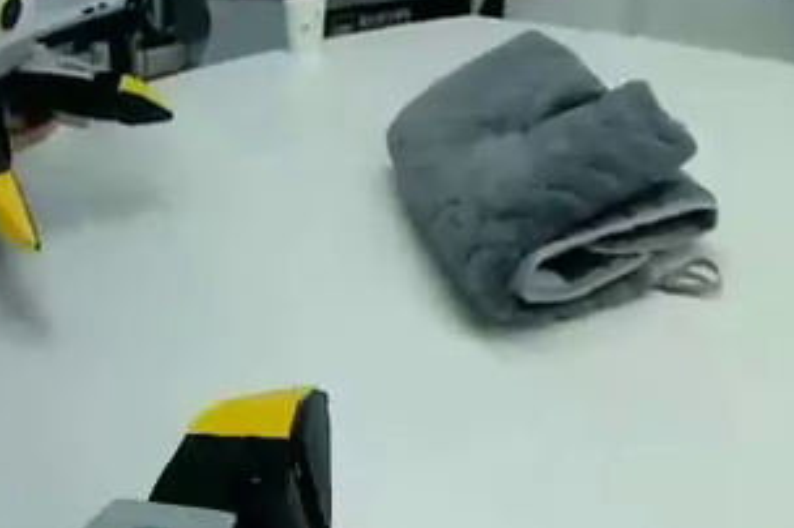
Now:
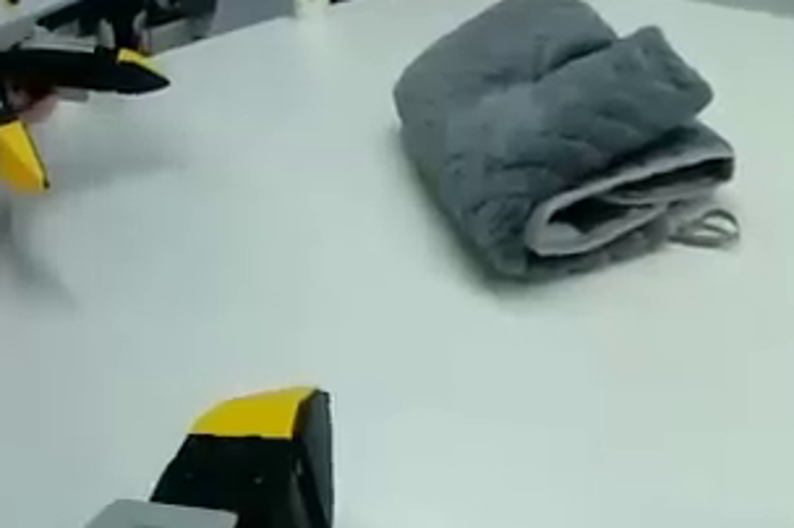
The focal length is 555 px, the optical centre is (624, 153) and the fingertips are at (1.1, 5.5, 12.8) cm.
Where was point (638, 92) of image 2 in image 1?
[625, 146]
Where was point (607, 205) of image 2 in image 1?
[592, 254]
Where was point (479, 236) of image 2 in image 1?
[469, 283]
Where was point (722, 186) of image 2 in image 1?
[705, 235]
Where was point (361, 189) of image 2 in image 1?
[352, 229]
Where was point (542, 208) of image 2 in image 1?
[531, 257]
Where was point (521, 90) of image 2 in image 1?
[511, 138]
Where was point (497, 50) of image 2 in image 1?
[488, 98]
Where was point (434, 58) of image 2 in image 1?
[427, 103]
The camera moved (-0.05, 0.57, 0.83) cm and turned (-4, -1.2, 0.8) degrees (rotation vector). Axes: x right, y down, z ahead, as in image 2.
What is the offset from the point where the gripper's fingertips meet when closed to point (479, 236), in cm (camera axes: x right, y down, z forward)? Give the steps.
Same point in image 1: (469, 283)
Lens distortion: small
Without the rotation = (469, 283) rotated by (4, 1.2, -0.8) degrees = (485, 244)
Shift in y = 244 − 236 = 8 px, too small to triangulate
Depth ≈ 22.2 cm
Right of the camera ≈ -6.0 cm
Down from the camera ≈ 3.4 cm
From the fingertips = (right, down, depth) − fingertips = (-6.0, 3.4, 22.2) − (1.1, 5.5, 12.8) = (-7.1, -2.1, 9.4) cm
Between the fingers? no
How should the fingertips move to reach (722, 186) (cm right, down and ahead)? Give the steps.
Same point in image 1: (705, 235)
Lens distortion: small
Without the rotation = (705, 235) rotated by (4, 1.2, -0.8) degrees = (717, 195)
Shift in y = 195 − 186 = 9 px, too small to triangulate
Depth ≈ 32.3 cm
Right of the camera = (x − centre x) × depth ÷ focal length = (722 − 624) × 32.3 ÷ 555 = 5.7 cm
Down from the camera = (y − centre y) × depth ÷ focal length = (186 − 153) × 32.3 ÷ 555 = 1.9 cm
From the fingertips = (right, down, depth) − fingertips = (5.7, 1.9, 32.3) − (1.1, 5.5, 12.8) = (4.6, -3.6, 19.5) cm
Between the fingers? no
